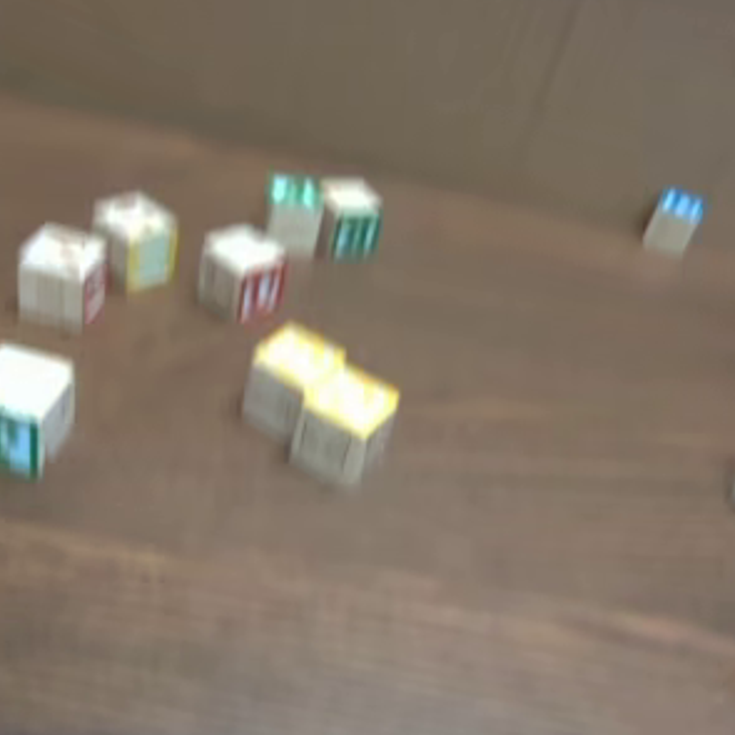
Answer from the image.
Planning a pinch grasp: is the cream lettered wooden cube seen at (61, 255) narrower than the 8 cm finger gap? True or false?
True.
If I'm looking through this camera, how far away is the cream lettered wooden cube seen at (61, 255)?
35.9 cm, roughly.
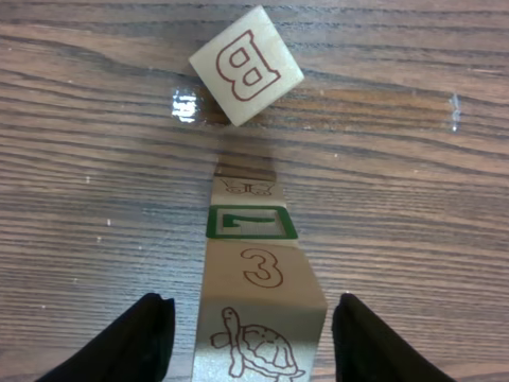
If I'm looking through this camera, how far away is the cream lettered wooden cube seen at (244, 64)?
11.8 cm, roughly.
